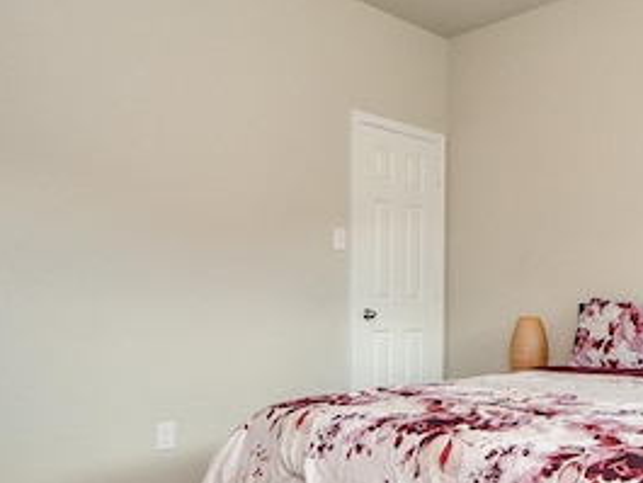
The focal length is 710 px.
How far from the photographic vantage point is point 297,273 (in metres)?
3.94

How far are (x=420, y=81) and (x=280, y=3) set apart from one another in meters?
1.02

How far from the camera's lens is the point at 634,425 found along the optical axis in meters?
1.63

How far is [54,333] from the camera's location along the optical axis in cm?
327

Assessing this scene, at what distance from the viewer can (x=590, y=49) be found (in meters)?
3.77

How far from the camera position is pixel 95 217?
11.2 ft

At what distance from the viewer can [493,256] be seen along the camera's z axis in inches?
168

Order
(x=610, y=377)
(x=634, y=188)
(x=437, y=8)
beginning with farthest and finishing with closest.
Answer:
1. (x=437, y=8)
2. (x=634, y=188)
3. (x=610, y=377)

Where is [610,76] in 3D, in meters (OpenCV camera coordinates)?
(1.55, -0.90, 3.65)

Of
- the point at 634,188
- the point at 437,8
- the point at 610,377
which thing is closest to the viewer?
the point at 610,377

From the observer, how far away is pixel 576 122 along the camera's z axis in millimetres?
3817

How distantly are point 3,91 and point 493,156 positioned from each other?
2.50 m

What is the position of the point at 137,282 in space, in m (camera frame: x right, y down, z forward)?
(-0.78, 0.20, 3.48)

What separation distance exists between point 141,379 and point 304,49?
1.90m

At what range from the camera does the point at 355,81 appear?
4240 mm

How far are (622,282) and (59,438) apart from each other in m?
2.69

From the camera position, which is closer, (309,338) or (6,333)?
(6,333)

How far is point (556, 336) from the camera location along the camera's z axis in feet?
12.5

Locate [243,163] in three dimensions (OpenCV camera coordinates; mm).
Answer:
(-345, -377, 3810)

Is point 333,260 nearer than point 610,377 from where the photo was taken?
No

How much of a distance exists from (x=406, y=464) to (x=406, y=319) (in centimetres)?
270

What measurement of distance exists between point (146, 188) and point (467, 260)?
1929 mm

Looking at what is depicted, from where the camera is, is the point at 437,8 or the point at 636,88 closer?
the point at 636,88
